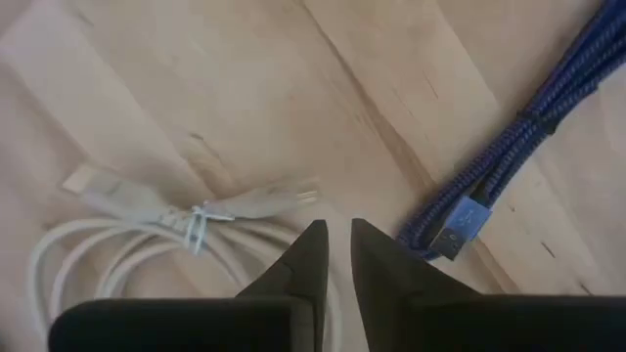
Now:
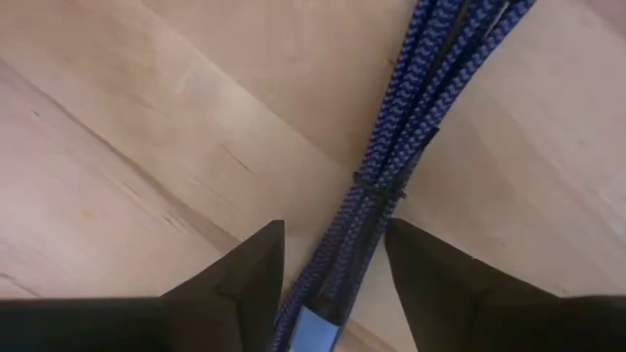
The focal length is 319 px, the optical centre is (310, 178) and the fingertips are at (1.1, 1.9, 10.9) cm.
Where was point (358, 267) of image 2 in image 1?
[508, 176]
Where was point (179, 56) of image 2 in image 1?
out of view
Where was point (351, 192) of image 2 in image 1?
[517, 123]
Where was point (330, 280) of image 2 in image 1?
[491, 179]
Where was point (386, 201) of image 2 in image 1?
[542, 134]
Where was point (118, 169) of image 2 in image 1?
[335, 70]
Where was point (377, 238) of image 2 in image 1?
[526, 158]
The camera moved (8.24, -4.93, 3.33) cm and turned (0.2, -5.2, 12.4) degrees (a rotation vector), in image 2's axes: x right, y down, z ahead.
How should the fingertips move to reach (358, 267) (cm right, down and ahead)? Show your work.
In image 1: (508, 176)
Lens distortion: small
With the camera's turn undone = (508, 176) rotated by (-0.2, 5.2, -12.4) degrees = (545, 129)
Disparity in x = 545 - 358 = 187 px
Pixels from centre = 545 - 310 = 235 px
Depth = (focal length × move right - pixels from centre × move ahead) / disparity = (319 × 8.24 - 235 × 3.33) / 187 = (2628.56 - 782.55) / 187 = 1846.01 / 187 = 9.9 cm
Right of the camera = (x - centre x) × depth / focal length = (358 - 310) × 9.9 / 319 = 1.5 cm
Down from the camera = (y - centre y) × depth / focal length = (267 - 178) × 9.9 / 319 = 2.8 cm
Offset = (right, down, depth) - fingertips = (1.5, 2.8, 9.9) - (1.1, 1.9, 10.9) = (0.4, 0.9, -1.0) cm
If I closed now, would that point be between the fingertips? yes
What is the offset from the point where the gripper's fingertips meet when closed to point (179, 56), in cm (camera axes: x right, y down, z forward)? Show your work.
In image 1: out of view, so can't triangulate
Depth by eye ≈ 10.1 cm
Right of the camera = (x - centre x) × depth / focal length = (179 - 310) × 10.1 / 319 = -4.1 cm
Down from the camera = (y - centre y) × depth / focal length = (56 - 178) × 10.1 / 319 = -3.9 cm
Offset = (right, down, depth) - fingertips = (-4.1, -3.9, 10.1) - (1.1, 1.9, 10.9) = (-5.2, -5.8, -0.8) cm
If I closed now, would that point be between the fingertips? no
